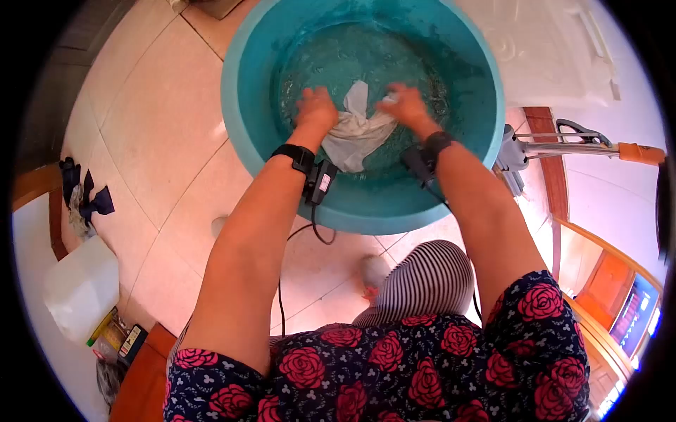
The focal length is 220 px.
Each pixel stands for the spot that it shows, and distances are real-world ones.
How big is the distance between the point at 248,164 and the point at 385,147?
31.4 cm

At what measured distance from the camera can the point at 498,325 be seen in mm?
140

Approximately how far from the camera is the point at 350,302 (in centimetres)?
62.3

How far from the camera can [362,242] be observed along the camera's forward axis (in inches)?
22.77

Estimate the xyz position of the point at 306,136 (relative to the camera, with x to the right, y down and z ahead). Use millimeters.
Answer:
(-52, -104, 288)

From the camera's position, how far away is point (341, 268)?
0.592 meters

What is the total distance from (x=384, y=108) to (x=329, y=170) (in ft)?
0.744

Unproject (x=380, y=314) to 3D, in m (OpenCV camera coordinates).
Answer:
(0.065, 0.179, 0.341)

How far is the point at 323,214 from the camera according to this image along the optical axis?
33.8 cm

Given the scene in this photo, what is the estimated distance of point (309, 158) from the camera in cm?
28.4

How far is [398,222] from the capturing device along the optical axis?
36.8cm

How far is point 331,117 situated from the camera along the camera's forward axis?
32.3cm

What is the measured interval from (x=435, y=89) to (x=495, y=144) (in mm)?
214

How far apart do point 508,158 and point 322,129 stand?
1.687 ft

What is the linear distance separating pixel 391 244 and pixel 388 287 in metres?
0.277

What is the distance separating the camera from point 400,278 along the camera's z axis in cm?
31.3

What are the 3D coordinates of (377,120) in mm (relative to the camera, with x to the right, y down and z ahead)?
(79, -207, 465)
